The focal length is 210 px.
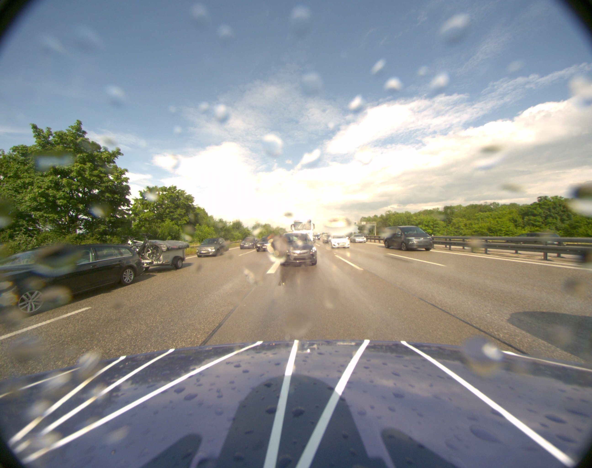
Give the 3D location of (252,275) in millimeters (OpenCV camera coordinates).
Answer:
(-1873, 1622, 8612)

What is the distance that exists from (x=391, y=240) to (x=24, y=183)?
25.4 meters

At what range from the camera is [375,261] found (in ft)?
37.7

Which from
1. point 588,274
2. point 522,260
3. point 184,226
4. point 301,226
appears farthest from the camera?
point 184,226

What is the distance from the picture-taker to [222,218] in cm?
4105

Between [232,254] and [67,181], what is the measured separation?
1112cm

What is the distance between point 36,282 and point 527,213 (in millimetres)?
83974

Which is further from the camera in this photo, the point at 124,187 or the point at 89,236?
the point at 124,187

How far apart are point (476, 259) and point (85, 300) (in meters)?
15.9

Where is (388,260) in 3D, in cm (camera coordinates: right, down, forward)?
(516, 134, 1169)

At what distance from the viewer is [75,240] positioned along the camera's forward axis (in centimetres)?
1251

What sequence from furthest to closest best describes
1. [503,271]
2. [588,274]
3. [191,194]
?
[191,194] → [503,271] → [588,274]

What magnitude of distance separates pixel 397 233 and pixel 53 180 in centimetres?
2273

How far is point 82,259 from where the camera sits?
5937mm

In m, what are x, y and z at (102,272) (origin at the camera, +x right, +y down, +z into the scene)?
(-5.63, 1.05, 6.01)

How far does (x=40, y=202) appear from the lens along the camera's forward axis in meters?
11.0

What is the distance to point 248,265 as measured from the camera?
1156 cm

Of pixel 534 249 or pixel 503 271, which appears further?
pixel 534 249

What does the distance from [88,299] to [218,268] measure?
5.23 metres

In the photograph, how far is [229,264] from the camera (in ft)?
39.8

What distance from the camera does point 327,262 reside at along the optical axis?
461 inches

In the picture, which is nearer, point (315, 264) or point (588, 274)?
point (588, 274)

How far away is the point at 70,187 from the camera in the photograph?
469 inches
